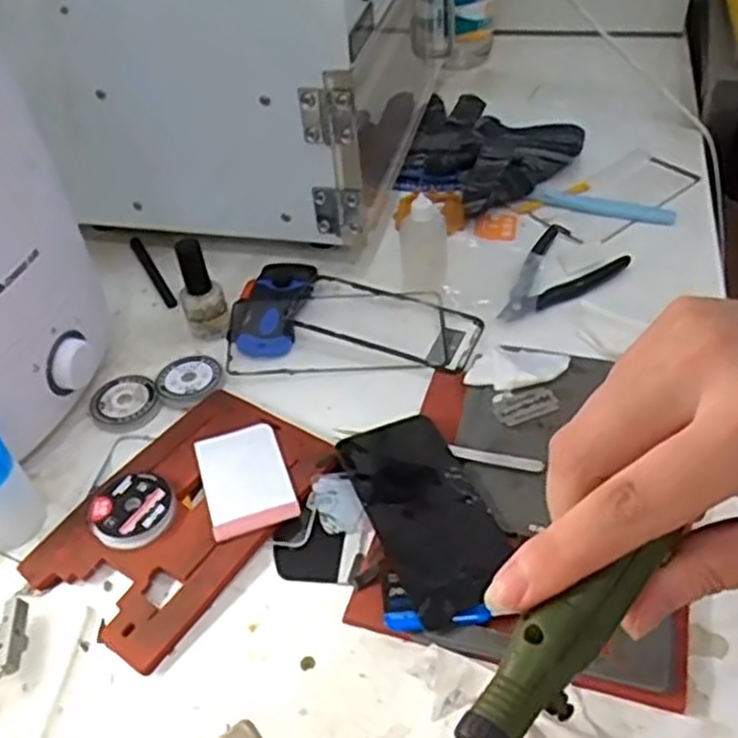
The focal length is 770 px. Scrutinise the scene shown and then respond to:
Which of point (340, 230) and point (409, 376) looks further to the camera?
point (340, 230)

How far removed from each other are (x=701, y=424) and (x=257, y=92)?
42.4cm

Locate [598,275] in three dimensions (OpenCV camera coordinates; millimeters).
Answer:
(179, -73, 597)

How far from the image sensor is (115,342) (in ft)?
1.945

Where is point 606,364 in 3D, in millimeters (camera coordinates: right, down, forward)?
(162, -3, 523)

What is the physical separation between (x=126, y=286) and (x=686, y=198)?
479mm

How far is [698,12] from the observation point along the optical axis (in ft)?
2.958

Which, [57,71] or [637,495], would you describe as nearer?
[637,495]

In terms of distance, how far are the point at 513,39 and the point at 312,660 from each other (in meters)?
0.769

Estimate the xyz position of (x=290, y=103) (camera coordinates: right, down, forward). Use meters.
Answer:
(-0.055, -0.186, 0.537)

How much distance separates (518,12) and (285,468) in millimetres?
668

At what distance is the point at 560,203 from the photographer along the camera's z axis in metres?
0.658

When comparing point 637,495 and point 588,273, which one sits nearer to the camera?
point 637,495

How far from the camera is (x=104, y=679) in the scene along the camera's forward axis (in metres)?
0.396

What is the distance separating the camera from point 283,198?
59.4 centimetres

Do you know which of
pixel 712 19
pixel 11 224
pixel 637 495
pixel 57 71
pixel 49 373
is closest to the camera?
pixel 637 495

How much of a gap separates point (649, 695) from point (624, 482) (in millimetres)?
205

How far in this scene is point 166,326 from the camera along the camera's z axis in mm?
597

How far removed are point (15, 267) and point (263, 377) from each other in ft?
0.573

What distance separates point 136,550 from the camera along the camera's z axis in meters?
0.437

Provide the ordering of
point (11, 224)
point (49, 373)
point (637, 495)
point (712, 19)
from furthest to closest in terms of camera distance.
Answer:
point (712, 19)
point (49, 373)
point (11, 224)
point (637, 495)

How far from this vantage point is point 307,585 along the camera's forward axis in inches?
16.74

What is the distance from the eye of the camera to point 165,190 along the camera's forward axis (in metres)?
0.619
